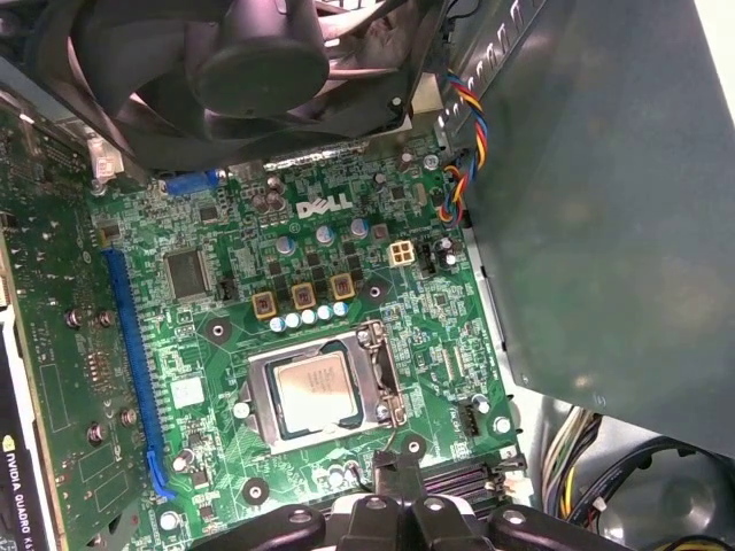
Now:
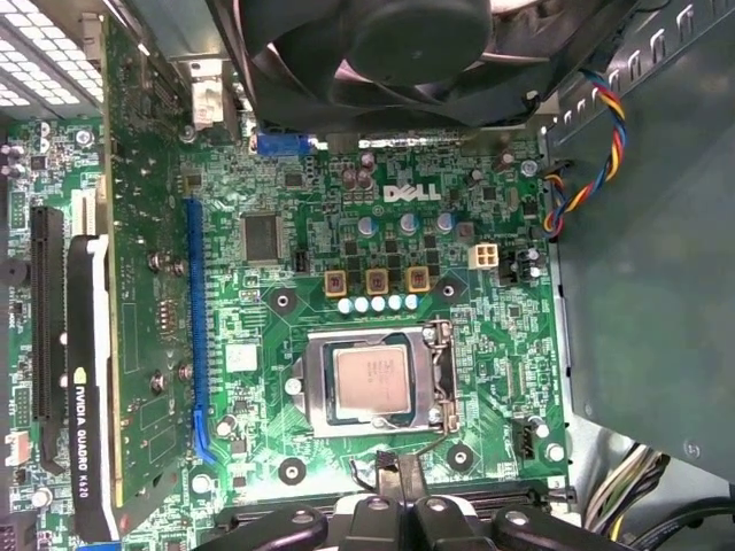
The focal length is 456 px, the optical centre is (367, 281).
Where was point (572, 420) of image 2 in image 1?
[515, 391]
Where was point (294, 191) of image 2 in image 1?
[211, 223]
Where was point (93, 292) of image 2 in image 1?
[8, 360]
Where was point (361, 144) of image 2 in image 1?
[267, 167]
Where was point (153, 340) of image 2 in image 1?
[84, 394]
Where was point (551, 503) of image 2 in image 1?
[506, 473]
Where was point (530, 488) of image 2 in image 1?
[482, 463]
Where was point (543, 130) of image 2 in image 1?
[441, 123]
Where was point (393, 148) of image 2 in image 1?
[299, 166]
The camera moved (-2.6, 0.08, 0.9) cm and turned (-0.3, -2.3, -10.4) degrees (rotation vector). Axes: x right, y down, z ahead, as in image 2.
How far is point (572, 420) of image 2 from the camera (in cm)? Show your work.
In image 1: (515, 391)
Lens distortion: small
Without the rotation = (515, 391) rotated by (0.3, 2.3, 10.4) degrees = (513, 417)
Shift in x = 513 − 572 = -59 px
Pixels from centre = 513 − 367 = 146 px
Depth = (focal length × move right − pixels from centre × move ahead) / shift = (456 × (-2.6) − 146 × 0.9) / (-59) = (-1185.6 − 131.4) / (-59) = -1317 / (-59) = 22.3 cm
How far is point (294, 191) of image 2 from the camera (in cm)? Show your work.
In image 1: (211, 223)
Lens distortion: small
Without the rotation = (211, 223) rotated by (0.3, 2.3, 10.4) degrees = (244, 196)
Shift in x = 244 − 294 = -50 px
Pixels from centre = 244 − 367 = -123 px
Depth = (focal length × move right − pixels from centre × move ahead) / shift = (456 × (-2.6) − (-123) × 0.9) / (-50) = (-1185.6 − (-110.7)) / (-50) = -1074.9 / (-50) = 21.5 cm
